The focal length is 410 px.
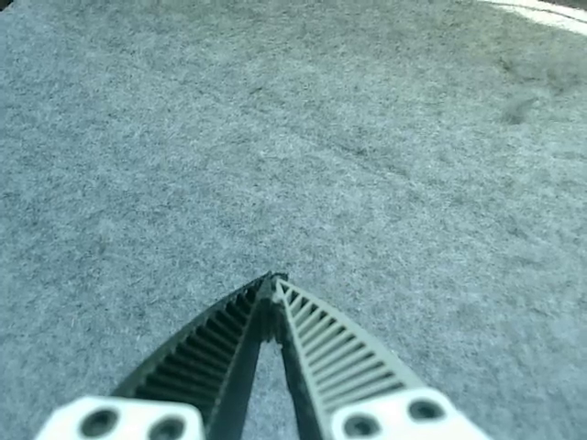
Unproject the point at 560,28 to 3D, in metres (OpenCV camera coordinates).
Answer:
(0.186, -0.132, 0.287)

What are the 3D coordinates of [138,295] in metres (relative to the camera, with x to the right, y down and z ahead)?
(-0.080, 0.039, 0.214)

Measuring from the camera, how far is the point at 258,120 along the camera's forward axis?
269mm

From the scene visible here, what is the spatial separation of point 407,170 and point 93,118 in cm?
21.1

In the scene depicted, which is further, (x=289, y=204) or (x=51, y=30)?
(x=51, y=30)

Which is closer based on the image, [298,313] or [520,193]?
[298,313]

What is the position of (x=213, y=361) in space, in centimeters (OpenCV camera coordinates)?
(-1.8, 3.2, 9.3)

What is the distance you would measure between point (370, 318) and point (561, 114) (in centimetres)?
17.4

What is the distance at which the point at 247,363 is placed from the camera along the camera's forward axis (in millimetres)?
104

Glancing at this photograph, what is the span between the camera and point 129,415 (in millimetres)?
72

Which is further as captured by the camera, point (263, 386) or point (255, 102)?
point (255, 102)

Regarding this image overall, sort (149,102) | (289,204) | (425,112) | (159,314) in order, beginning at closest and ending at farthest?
(159,314), (289,204), (425,112), (149,102)

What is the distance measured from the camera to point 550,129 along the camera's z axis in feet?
0.796

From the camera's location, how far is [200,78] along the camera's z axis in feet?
0.968

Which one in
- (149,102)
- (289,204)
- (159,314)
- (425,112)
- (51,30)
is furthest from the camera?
(51,30)

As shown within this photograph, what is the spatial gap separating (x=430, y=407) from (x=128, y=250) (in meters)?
0.192

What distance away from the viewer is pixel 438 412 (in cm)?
7.5

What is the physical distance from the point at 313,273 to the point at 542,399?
0.367ft

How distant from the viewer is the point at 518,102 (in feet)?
0.839

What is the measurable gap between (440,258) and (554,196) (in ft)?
0.238

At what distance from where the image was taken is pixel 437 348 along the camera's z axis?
0.187m

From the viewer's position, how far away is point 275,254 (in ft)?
0.716

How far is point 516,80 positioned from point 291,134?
0.149 meters
